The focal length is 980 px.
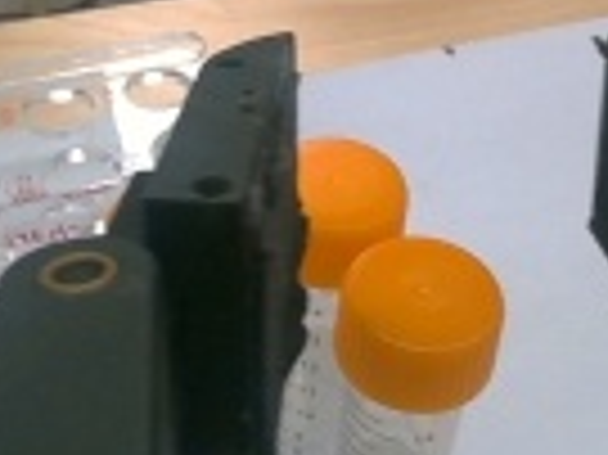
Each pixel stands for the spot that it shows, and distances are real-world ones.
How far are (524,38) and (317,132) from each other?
0.353ft

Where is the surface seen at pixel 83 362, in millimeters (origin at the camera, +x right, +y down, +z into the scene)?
(-14, 8, 65)

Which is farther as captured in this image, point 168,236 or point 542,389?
point 542,389

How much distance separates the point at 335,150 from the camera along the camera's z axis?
0.143 m

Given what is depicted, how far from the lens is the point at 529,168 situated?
0.329 metres

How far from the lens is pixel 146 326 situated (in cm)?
6.9

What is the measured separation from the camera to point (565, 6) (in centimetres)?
44.3

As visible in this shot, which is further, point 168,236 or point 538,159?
point 538,159

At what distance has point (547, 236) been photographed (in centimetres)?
30.6

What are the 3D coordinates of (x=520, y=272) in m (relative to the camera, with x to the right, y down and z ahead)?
(0.065, 0.013, 0.294)

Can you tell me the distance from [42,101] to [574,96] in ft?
0.682

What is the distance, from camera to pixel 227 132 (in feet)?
0.291

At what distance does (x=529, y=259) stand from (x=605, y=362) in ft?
0.134

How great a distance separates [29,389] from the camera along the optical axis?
0.063 meters

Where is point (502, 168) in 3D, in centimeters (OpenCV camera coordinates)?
(6.7, -2.0, 32.9)

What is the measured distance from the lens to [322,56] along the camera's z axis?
1.323 ft

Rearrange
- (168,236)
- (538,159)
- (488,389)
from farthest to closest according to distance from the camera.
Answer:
(538,159)
(488,389)
(168,236)

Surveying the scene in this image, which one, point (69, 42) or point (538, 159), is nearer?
point (538, 159)

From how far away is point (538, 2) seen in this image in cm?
44.5

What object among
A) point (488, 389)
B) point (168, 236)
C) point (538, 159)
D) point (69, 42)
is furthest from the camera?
point (69, 42)

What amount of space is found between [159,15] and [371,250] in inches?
12.80

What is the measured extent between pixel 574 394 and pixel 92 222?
0.448 ft

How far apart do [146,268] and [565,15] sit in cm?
39.8
